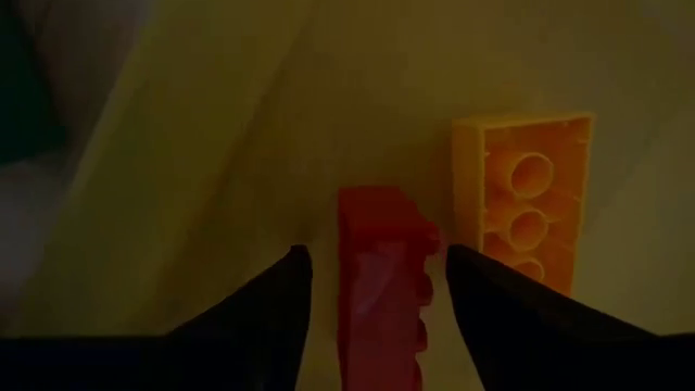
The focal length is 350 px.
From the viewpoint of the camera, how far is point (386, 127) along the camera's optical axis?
4.26 inches

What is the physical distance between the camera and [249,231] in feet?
0.37

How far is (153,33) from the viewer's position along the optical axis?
8.8cm

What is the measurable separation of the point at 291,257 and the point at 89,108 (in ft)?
0.22

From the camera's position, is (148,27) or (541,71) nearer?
(148,27)

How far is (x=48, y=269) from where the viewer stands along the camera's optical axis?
0.11m

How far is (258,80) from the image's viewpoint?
0.10 meters

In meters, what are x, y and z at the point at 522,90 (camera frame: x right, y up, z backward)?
(0.055, 0.034, -0.110)

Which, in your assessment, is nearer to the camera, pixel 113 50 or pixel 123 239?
pixel 113 50

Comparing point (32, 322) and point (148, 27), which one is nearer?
point (148, 27)

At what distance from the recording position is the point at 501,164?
0.305ft

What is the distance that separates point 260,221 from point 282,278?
0.125 ft

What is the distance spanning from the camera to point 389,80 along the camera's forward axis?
0.343 feet

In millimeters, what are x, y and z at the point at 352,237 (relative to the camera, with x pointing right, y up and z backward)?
(1, -9, -84)

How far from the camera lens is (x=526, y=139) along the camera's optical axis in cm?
9.6

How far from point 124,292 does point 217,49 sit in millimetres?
83

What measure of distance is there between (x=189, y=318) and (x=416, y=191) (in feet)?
0.29
